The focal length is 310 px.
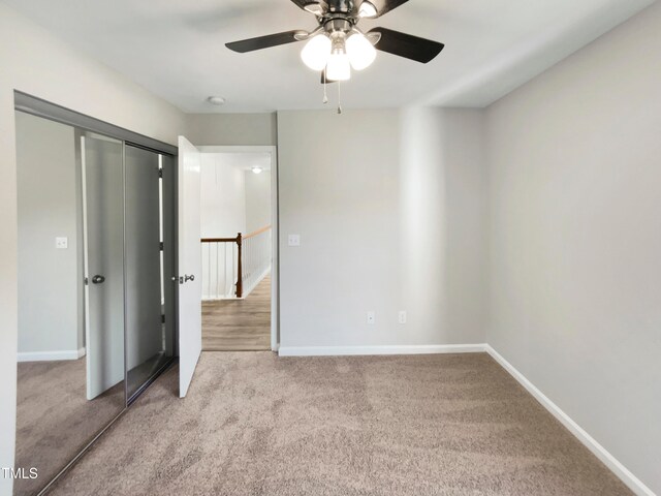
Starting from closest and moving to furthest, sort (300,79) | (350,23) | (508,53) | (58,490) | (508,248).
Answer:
(350,23), (58,490), (508,53), (300,79), (508,248)

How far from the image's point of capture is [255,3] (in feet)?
4.78

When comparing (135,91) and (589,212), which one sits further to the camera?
(135,91)

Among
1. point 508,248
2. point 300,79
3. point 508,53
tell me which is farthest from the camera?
point 508,248

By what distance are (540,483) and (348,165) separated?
102 inches

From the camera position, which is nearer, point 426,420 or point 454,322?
point 426,420

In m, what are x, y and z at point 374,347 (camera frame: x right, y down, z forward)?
(0.43, 0.99, 3.04)

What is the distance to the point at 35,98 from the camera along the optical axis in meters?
1.55

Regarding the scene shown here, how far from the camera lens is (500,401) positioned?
89.2 inches

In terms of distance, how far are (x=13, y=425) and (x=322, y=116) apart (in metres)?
2.91

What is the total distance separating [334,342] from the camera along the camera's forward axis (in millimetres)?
3049

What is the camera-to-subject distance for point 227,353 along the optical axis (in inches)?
122

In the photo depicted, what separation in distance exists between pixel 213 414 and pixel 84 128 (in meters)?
2.02

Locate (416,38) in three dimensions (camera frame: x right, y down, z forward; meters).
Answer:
(0.36, -0.87, 1.28)

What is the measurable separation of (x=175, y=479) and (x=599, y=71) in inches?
127

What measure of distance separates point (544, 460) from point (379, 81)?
104 inches

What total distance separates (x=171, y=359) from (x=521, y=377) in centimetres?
315

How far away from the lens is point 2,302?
1.40m

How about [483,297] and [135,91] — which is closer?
[135,91]

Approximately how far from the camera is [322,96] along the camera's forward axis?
8.49ft

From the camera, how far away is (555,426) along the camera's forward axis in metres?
2.00

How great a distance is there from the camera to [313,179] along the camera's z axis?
9.69ft

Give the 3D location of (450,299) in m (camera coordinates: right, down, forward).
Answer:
(1.19, 0.51, 3.04)
